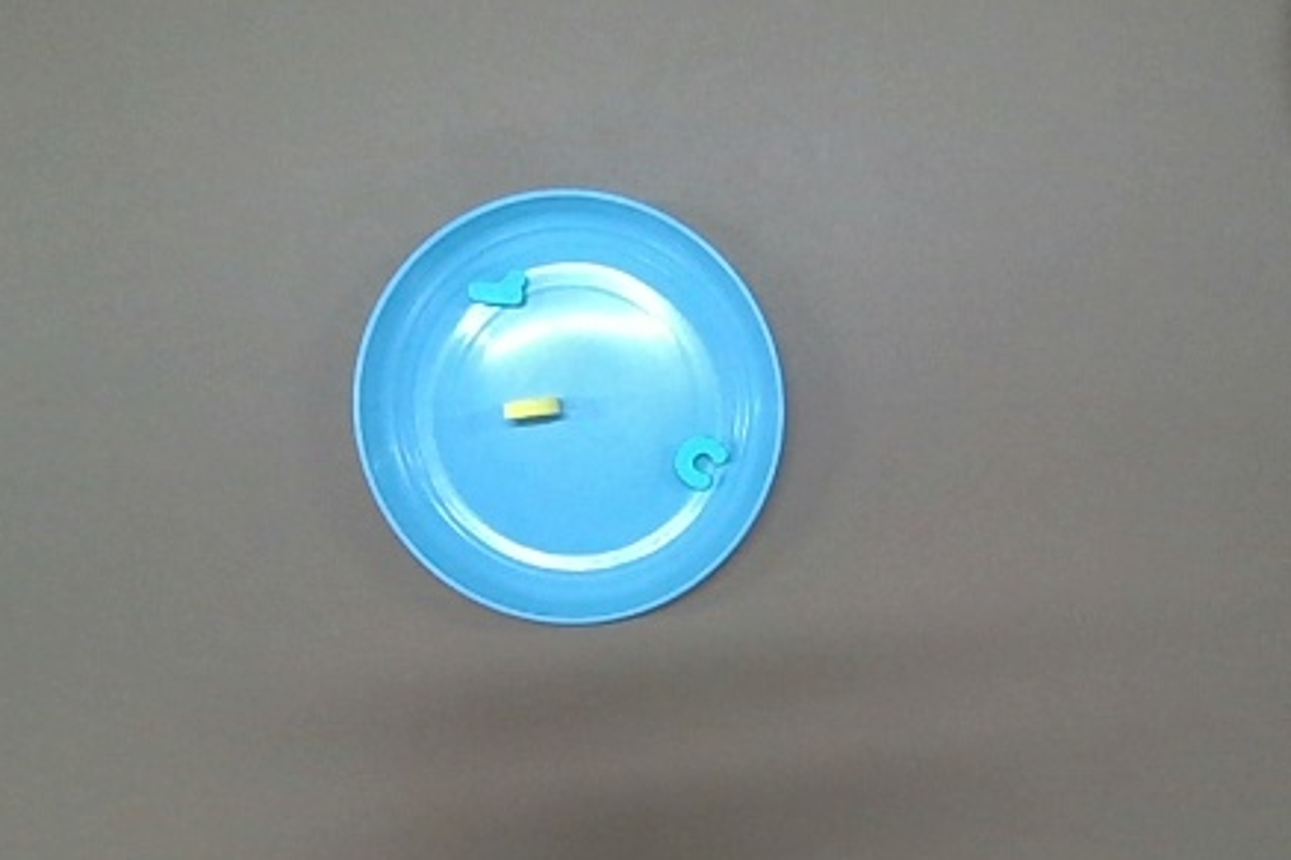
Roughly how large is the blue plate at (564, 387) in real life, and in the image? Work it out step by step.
Real size: about 19.7 cm
Opposite edges: (568, 192), (568, 622)
Apparent size = 622 - 192 = 430 px
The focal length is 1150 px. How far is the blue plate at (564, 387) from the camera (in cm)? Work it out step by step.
Depth = focal length * real size / apparent size = 1150 * 19.7 / 430 = 52.7 cm
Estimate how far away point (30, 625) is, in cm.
55.5
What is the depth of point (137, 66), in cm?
51.6
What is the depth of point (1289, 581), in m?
0.571
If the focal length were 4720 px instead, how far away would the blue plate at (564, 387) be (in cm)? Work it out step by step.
Depth = focal length * real size / apparent size = 4720 * 19.7 / 430 = 216.2 cm
